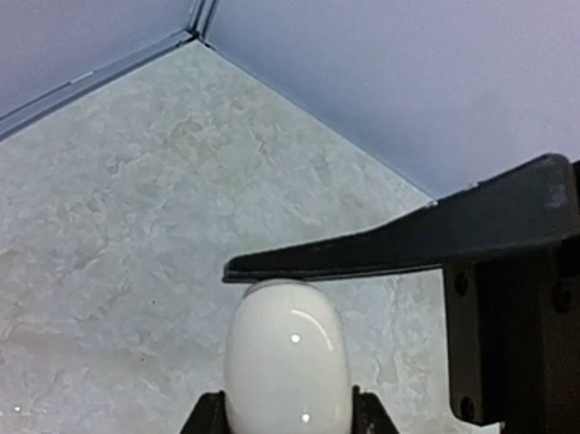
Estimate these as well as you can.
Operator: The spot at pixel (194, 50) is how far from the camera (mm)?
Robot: 798 millimeters
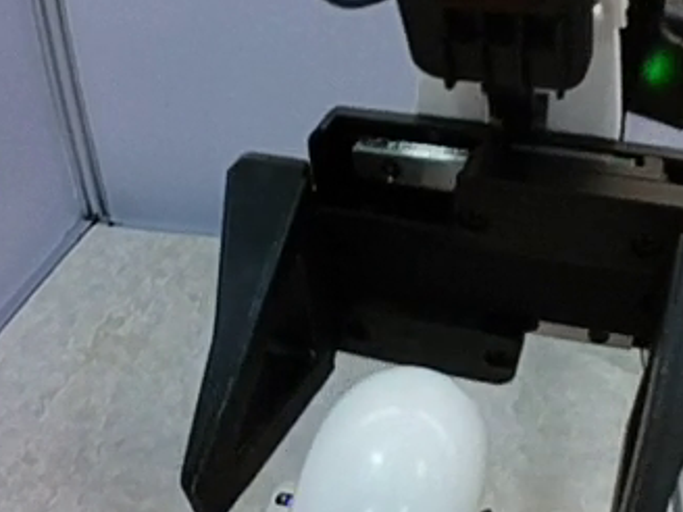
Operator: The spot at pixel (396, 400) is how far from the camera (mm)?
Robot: 87 millimeters
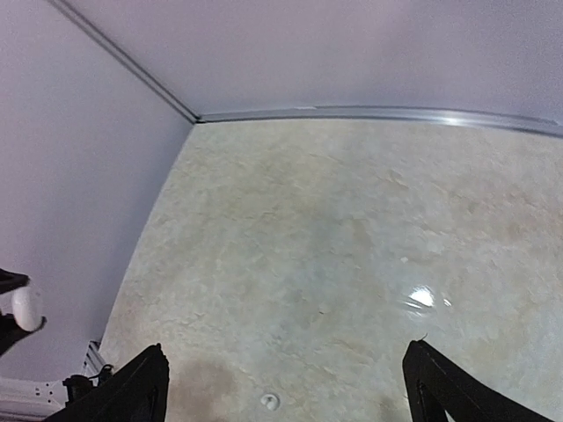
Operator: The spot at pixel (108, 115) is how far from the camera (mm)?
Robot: 650 millimeters
